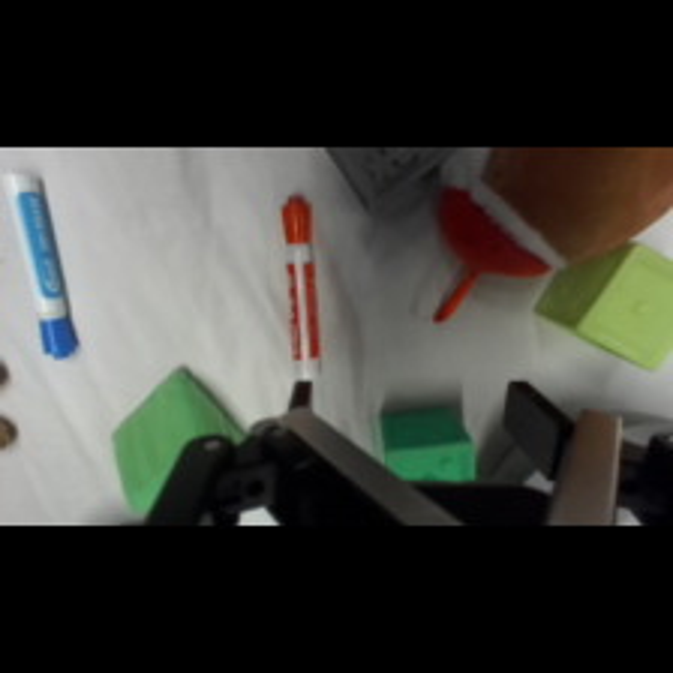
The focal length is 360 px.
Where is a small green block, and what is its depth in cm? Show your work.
Location: (425, 437)
Edge pixels: (383, 441), (470, 441)
Span in the image = 470 - 383 = 87 px
True span ≈ 5.3 cm
Depth = focal length · true span / span in the image = 360 · 5.3 / 87 = 21.9 cm
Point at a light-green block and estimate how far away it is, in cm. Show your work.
Location: (620, 304)
Edge pixels: (596, 343), (642, 245)
Span in the image = √((642 - 596)² + (343 - 245)²) = 108 px
True span ≈ 5.3 cm
Depth = focal length · true span / span in the image = 360 · 5.3 / 108 = 17.7 cm
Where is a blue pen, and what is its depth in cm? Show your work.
Location: (37, 265)
Edge pixels: (22, 175), (63, 357)
Span in the image = √((63 - 22)² + (357 - 175)²) = 187 px
True span ≈ 12.1 cm
Depth = focal length · true span / span in the image = 360 · 12.1 / 187 = 23.3 cm
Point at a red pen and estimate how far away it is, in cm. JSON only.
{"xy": [301, 286], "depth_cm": 23.7}
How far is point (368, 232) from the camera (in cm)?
24.1
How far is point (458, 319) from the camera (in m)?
0.25
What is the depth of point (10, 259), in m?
0.25
